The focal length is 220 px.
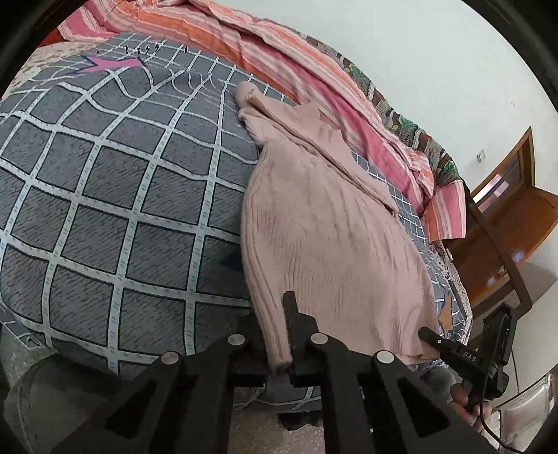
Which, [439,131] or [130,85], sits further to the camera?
[439,131]

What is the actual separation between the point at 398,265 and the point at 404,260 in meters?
0.025

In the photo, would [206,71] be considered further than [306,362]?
Yes

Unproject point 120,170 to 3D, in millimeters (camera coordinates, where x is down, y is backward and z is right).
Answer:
(-44, -99, -93)

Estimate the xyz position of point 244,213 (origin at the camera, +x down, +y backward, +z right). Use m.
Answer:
(-0.019, -0.134, -0.019)

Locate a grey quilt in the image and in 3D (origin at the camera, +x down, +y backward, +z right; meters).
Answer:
(115, 210), at (-0.018, -0.095, -0.090)

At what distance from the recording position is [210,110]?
0.192 metres

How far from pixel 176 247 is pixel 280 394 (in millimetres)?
113

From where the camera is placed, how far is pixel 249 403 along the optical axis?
0.355 feet

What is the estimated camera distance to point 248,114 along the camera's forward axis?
25.2cm

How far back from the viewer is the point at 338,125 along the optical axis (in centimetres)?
50.6

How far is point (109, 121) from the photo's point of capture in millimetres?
98

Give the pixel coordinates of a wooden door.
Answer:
[506,196]

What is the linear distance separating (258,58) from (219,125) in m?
0.385

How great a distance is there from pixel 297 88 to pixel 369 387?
575 mm

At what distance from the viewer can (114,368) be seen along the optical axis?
6.7 cm

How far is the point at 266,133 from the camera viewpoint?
222 mm

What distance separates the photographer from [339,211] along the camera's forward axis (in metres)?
0.216

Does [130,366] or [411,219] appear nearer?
[130,366]
